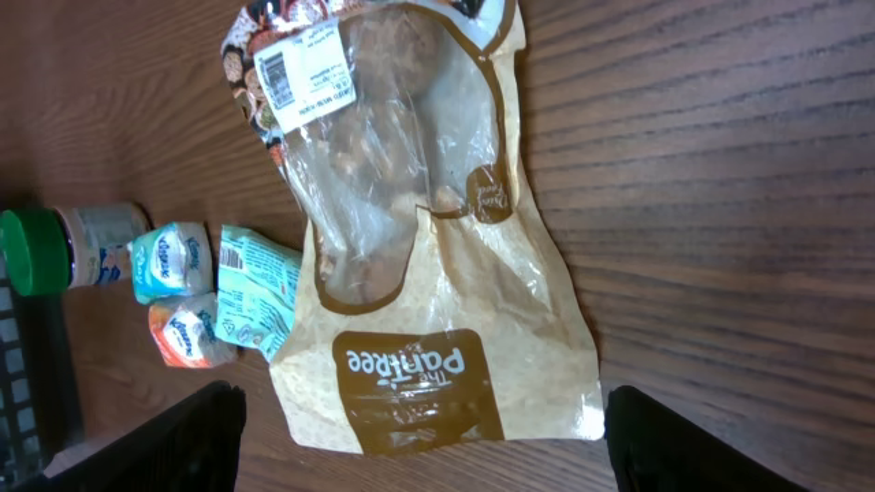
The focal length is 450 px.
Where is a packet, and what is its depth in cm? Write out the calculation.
Pixel: (260, 265)
Edge pixels: (250, 347), (262, 237)
Size in the image = sqrt((262 - 250)^2 + (347 - 237)^2) = 111 px
True size: about 7.0 cm
Distance from the camera = focal length * true size / size in the image = 450 * 7.0 / 111 = 28.4 cm
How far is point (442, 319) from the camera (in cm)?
17.2
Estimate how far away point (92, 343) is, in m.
0.51
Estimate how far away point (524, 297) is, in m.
0.17
